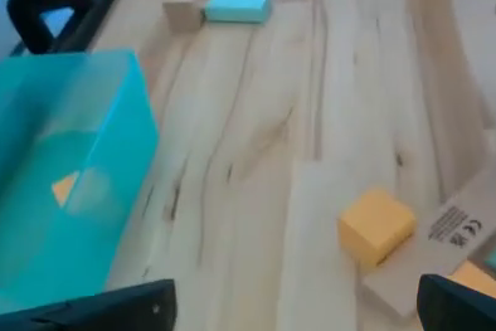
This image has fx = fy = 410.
1. Measured only along the gripper's pointing direction, how far away from the fingertips is the orange cube? Measure in inches.
4.3 inches
2. Measured only along the gripper's pointing direction, how far away from the fingertips is the tan plank? Measure in inches.
5.1 inches
3. Measured only along the gripper's pointing direction, how far away from the fingertips is the teal bin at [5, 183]? Measure in inches.
8.2 inches
4. Is the target, the teal bin, left or right of where the fingers are?
Left
5. Does the hand's line of travel pass the orange cube at a distance of 0.9 inches or less? (yes/no)
No
